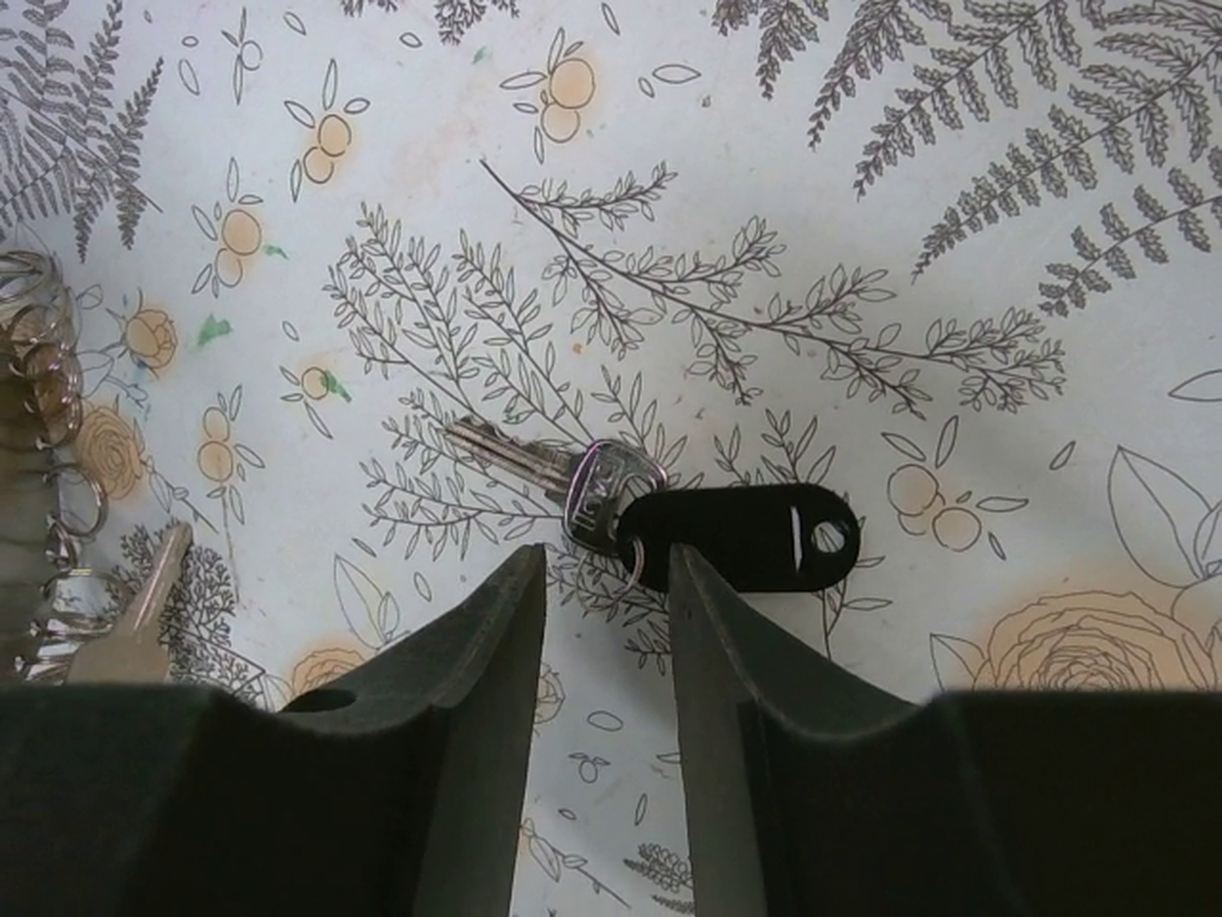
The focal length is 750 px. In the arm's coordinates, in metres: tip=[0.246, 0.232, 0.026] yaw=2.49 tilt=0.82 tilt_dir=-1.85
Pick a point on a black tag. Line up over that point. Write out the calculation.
Black tag: at (745, 535)
Where the gripper would land: (622, 552)
Gap right in the picture ≈ 0.026 m
Gap up in the picture ≈ 0.006 m
Picture right, in the arm's axes = (cos(yaw), sin(yaw)) = (cos(2.49), sin(2.49)) = (-0.795, 0.606)
Picture up, in the arm's axes = (-sin(yaw), cos(yaw)) = (-0.606, -0.795)
Move = gap right × picture right + gap up × picture up = 0.026 × (-0.795, 0.606) + 0.006 × (-0.606, -0.795) = (-0.024, 0.011) m
Goal = tip + move = (0.246, 0.232) + (-0.024, 0.011) = (0.222, 0.243) m
Distance to move = √((-0.024)² + 0.011²) = 0.026 m
Already lined up (within 0.02 m)? 0.026 ≥ 0.02, so no
